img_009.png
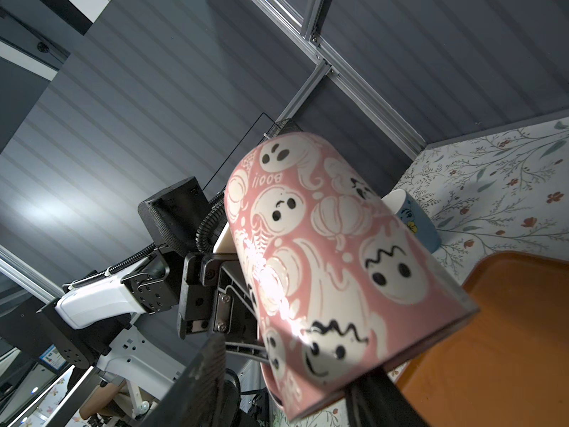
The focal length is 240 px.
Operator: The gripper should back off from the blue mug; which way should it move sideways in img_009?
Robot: Left
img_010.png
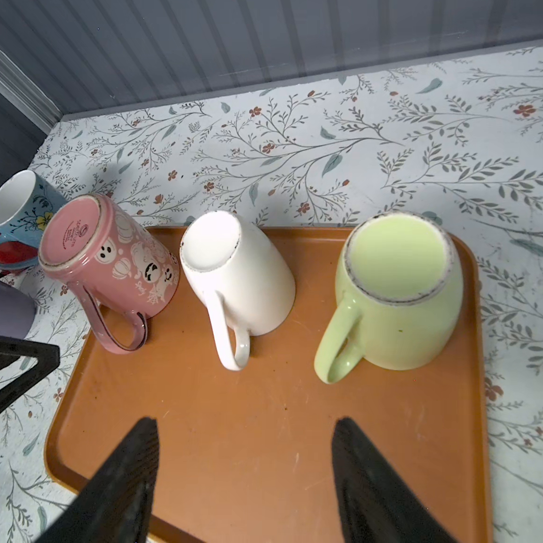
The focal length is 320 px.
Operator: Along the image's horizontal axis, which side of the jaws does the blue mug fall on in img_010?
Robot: Left
